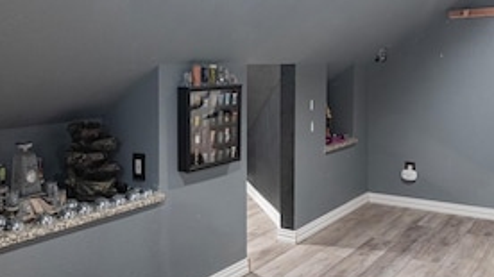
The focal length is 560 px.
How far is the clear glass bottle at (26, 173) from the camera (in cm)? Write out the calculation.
Edges: (28, 141), (28, 197)
Actual span ≈ 27.4 cm
Span in pixels = 197 - 141 = 56 px
Distance = focal length * actual span / span in pixels = 560 * 27.4 / 56 = 274.0 cm
